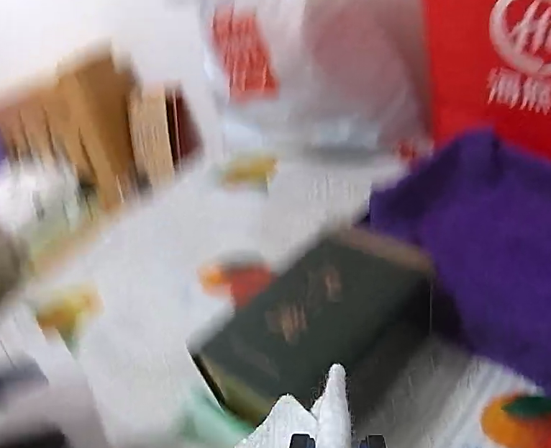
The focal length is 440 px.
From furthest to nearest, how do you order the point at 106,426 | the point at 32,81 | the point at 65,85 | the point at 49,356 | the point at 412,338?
the point at 32,81 → the point at 65,85 → the point at 49,356 → the point at 106,426 → the point at 412,338

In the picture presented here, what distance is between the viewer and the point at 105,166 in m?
0.983

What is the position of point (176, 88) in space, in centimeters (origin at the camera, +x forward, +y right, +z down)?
(86.8, -20.4, -28.4)

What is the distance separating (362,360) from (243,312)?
68mm

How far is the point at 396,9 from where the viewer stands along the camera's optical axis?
50.2cm

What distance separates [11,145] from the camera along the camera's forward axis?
59.47 inches

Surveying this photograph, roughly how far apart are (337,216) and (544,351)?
226 millimetres

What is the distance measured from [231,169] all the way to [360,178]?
15.7 cm

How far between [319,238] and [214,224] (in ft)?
0.603

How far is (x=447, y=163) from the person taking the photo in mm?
387

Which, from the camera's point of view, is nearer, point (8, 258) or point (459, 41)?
point (459, 41)

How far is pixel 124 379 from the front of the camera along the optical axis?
0.290 meters

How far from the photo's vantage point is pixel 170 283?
370mm

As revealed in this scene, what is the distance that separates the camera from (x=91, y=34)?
0.938m

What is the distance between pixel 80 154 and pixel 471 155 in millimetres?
1036

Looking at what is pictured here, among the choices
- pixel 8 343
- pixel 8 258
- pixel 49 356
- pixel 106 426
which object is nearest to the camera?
pixel 106 426

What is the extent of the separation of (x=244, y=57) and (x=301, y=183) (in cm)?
14.7

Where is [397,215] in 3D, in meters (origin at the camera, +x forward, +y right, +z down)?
(0.336, 0.093, -0.008)

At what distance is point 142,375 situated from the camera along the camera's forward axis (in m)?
0.290

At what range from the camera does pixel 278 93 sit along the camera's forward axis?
44.7cm

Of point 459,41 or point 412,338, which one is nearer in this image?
point 412,338

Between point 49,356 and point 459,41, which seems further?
point 459,41

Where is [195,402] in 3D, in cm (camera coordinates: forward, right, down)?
(26.1, -5.3, 10.9)
